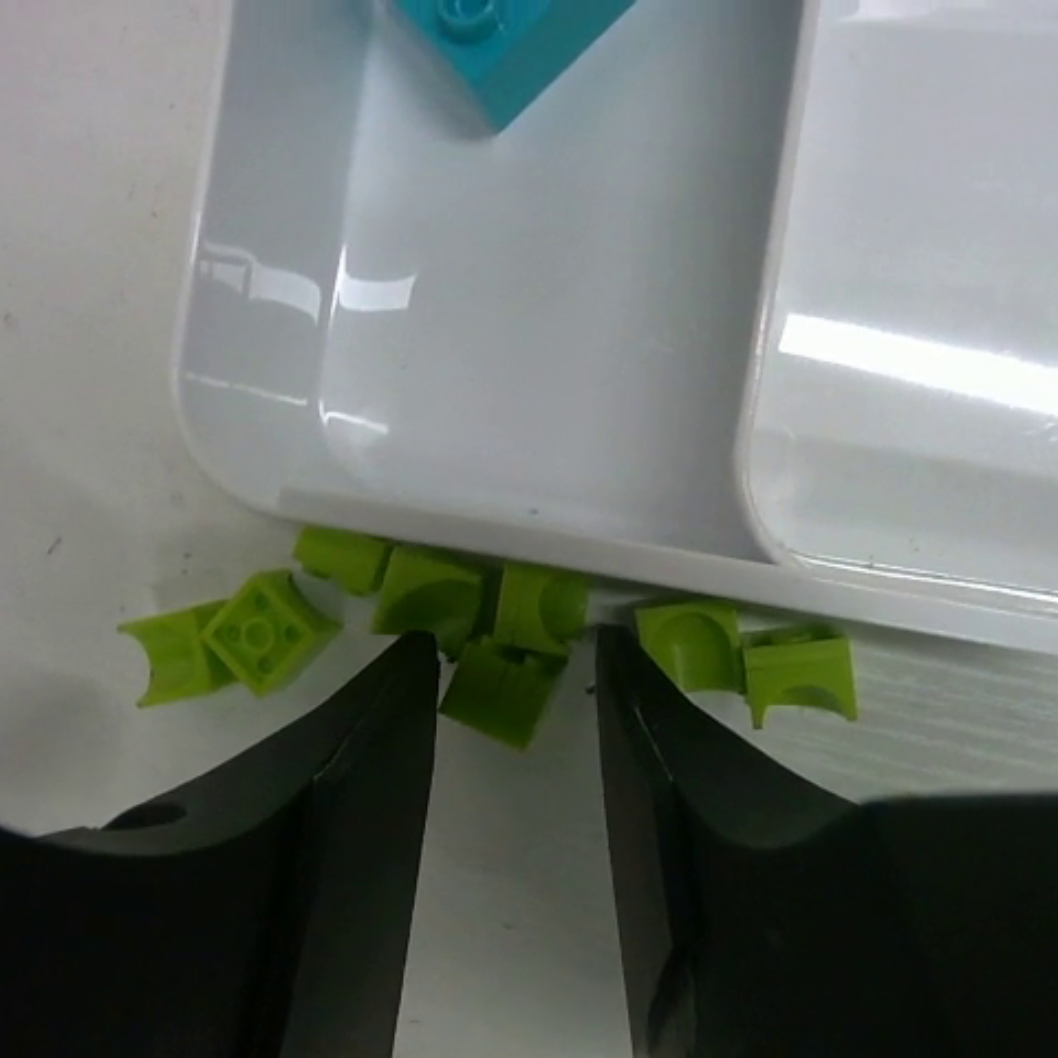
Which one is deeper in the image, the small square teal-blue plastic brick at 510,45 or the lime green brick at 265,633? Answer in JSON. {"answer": "lime green brick"}
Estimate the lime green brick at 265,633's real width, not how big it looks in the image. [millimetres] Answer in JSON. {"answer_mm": 18}
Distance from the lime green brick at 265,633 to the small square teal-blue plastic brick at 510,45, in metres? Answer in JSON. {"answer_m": 0.103}
